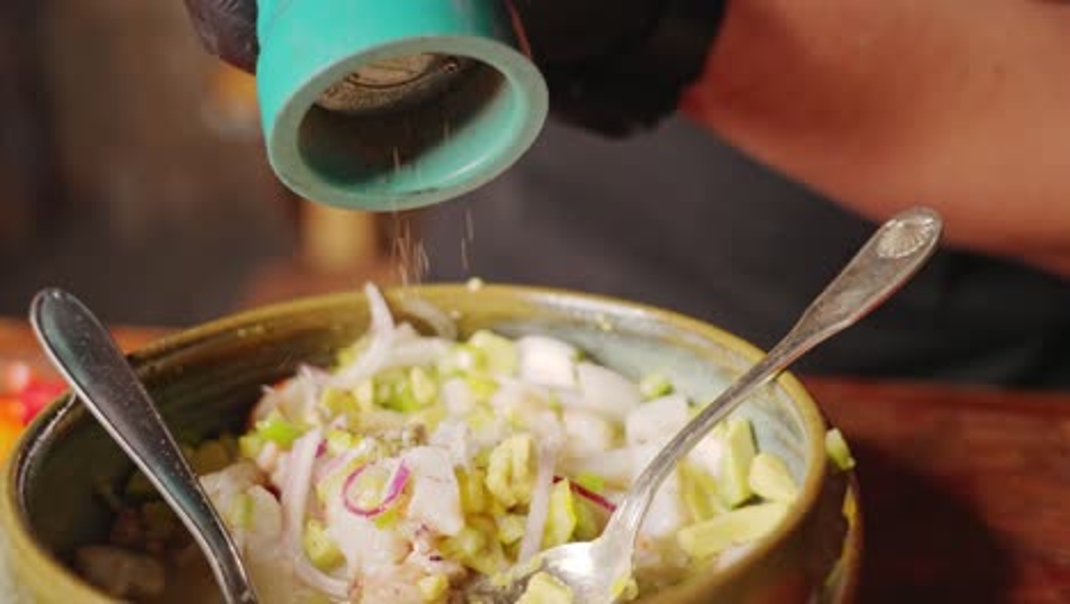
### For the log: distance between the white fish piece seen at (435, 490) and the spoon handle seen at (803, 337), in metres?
0.128 metres.

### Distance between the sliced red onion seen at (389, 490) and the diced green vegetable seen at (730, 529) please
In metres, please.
0.111 metres.

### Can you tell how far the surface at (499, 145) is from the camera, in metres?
0.618 metres.

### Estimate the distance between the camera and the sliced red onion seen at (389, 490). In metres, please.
0.652 metres.

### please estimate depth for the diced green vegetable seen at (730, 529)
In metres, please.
0.668 metres.

